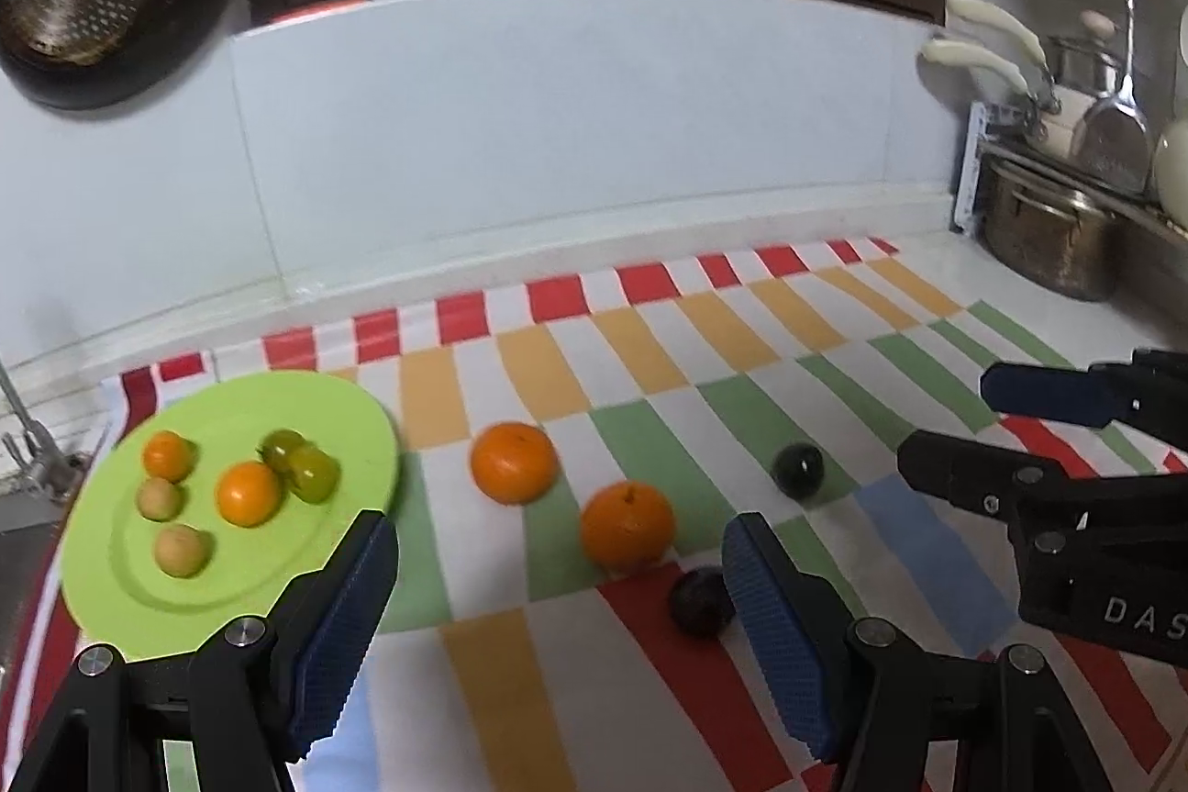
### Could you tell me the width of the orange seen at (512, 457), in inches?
1.6

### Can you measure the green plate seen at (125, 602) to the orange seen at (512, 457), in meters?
0.216

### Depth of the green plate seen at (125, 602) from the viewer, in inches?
7.9

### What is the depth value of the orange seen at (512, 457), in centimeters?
25.7

